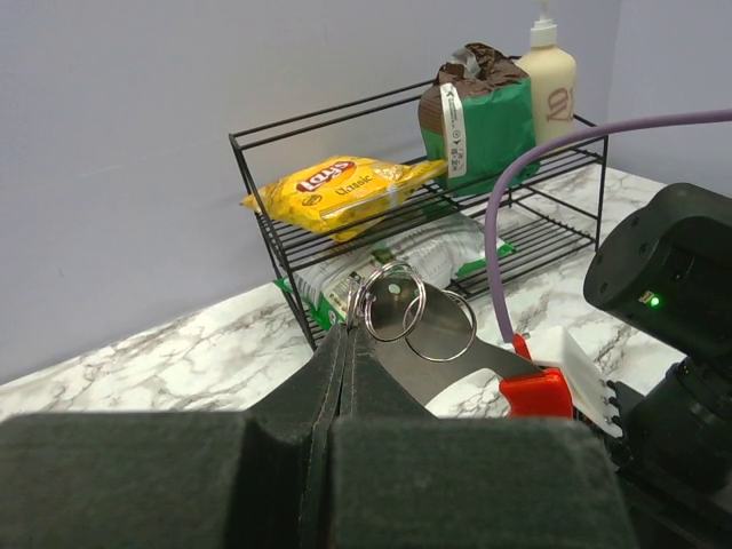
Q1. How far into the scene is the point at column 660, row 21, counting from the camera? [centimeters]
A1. about 71.9 centimeters

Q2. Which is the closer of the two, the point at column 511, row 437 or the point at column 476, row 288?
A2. the point at column 511, row 437

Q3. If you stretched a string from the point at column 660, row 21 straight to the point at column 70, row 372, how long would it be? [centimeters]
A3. about 105.1 centimeters

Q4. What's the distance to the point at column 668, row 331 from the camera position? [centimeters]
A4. about 20.5 centimeters

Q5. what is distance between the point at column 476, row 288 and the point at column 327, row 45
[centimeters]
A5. about 38.4 centimeters

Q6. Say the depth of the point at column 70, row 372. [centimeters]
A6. about 62.0 centimeters

